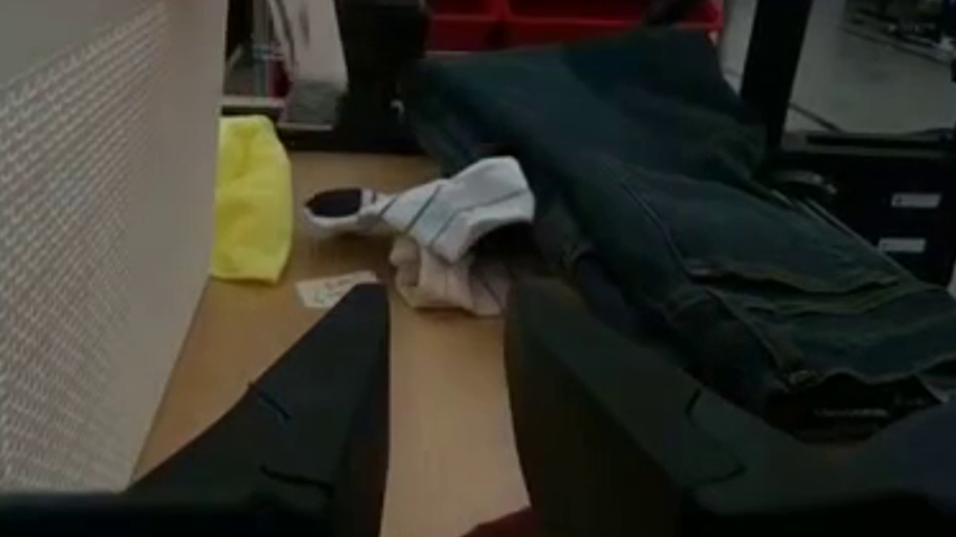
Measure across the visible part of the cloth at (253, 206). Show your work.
Physical span ≈ 11.5 cm
Opposite edges: (249, 279), (260, 118)
Apparent span = √((260 - 249)² + (279 - 118)²) = 161 px
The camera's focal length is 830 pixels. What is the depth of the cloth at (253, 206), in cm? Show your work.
Depth = focal length · physical span / apparent span = 830 · 11.5 / 161 = 59.3 cm
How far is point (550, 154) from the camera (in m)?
0.522
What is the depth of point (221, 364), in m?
0.452
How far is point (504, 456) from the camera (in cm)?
39.1
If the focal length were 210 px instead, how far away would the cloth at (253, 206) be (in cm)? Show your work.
Depth = focal length · physical span / apparent span = 210 · 11.5 / 161 = 15.0 cm
